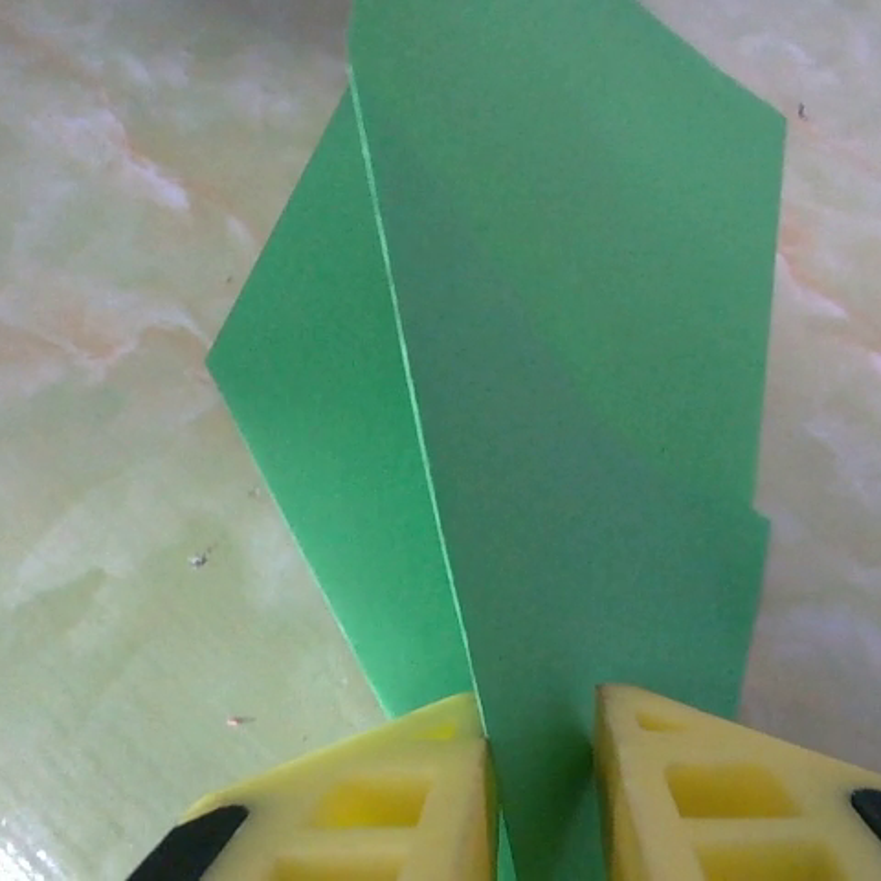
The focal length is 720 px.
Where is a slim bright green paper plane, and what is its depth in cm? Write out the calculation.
Location: (489, 353)
Endpoints: (242, 426), (757, 448)
Apparent span = √((757 - 242)² + (448 - 426)²) = 515 px
Actual span ≈ 9.2 cm
Distance from the camera = focal length × actual span / apparent span = 720 × 9.2 / 515 = 12.9 cm
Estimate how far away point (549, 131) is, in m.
0.157
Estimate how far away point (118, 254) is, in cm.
13.6
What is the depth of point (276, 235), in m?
0.141
